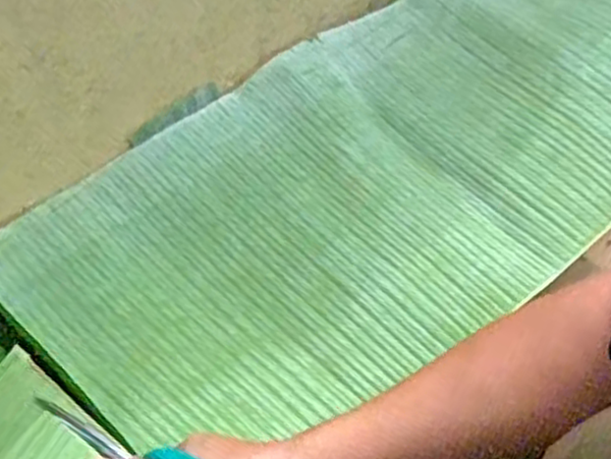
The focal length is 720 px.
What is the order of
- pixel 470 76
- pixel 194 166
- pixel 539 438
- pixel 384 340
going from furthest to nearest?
pixel 470 76 → pixel 194 166 → pixel 384 340 → pixel 539 438

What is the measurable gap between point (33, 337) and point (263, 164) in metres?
0.276

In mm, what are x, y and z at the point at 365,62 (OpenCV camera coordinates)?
(70, -191, 833)

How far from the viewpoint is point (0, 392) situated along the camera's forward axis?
0.538 metres

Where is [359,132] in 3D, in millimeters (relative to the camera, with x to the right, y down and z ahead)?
(58, -103, 771)

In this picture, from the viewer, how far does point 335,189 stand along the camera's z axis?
729 mm

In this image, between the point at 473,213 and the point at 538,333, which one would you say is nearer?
the point at 538,333

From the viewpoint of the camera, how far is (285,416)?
58.9 cm

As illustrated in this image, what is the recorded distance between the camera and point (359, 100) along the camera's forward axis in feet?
2.611

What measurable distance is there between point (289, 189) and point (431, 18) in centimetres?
31.1

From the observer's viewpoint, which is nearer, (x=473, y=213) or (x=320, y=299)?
(x=320, y=299)

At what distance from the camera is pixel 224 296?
2.144 ft

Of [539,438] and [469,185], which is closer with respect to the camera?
[539,438]

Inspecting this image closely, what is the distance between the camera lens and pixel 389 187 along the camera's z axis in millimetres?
737

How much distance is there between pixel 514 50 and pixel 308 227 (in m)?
0.347

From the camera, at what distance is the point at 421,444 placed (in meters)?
0.395

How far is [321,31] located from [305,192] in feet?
0.763

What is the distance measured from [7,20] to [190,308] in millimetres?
269

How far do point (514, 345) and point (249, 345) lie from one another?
0.291m

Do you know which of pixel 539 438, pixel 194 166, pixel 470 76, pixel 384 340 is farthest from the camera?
pixel 470 76

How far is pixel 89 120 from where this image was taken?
667 millimetres

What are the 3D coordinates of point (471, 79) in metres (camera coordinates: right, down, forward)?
(0.190, -0.172, 0.823)

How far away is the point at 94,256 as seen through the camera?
659mm
